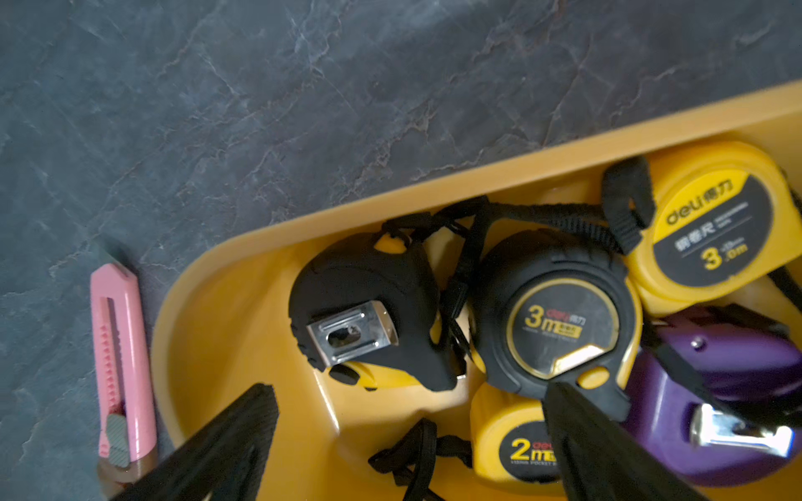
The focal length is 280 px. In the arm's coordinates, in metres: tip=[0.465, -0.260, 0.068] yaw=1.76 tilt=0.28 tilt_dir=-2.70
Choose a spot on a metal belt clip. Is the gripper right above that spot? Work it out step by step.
Metal belt clip: at (369, 312)
Spot straight below the gripper: (406, 376)
Gap right in the picture ≈ -0.013 m
Gap up in the picture ≈ 0.026 m
Picture right, in the arm's axes = (cos(yaw), sin(yaw)) = (cos(1.76), sin(1.76)) = (-0.188, 0.982)
Picture up, in the arm's axes = (-sin(yaw), cos(yaw)) = (-0.982, -0.188)
Move = gap right × picture right + gap up × picture up = -0.013 × (-0.188, 0.982) + 0.026 × (-0.982, -0.188) = (-0.023, -0.018) m
New position = tip + move = (0.465, -0.260) + (-0.023, -0.018) = (0.442, -0.278) m
Distance to move = √((-0.023)² + (-0.018)²) = 0.029 m
Lined up (within 0.02 m)? 0.029 ≥ 0.02, so no
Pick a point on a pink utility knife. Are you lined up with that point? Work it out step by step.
Pink utility knife: at (121, 360)
Spot straight below the gripper: (406, 376)
Gap right in the picture ≈ -0.156 m
Gap up in the picture ≈ -0.018 m (as if seen from straight overhead; perspective puts the point's pixel above the landing spot)
Picture right, in the arm's axes = (cos(yaw), sin(yaw)) = (cos(1.76), sin(1.76)) = (-0.188, 0.982)
Picture up, in the arm's axes = (-sin(yaw), cos(yaw)) = (-0.982, -0.188)
Move = gap right × picture right + gap up × picture up = -0.156 × (-0.188, 0.982) + (-0.018) × (-0.982, -0.188) = (0.047, -0.150) m
New position = tip + move = (0.465, -0.260) + (0.047, -0.150) = (0.512, -0.410) m
Distance to move = √(0.047² + (-0.150)²) = 0.157 m
Lined up (within 0.02 m)? 0.157 ≥ 0.02, so no
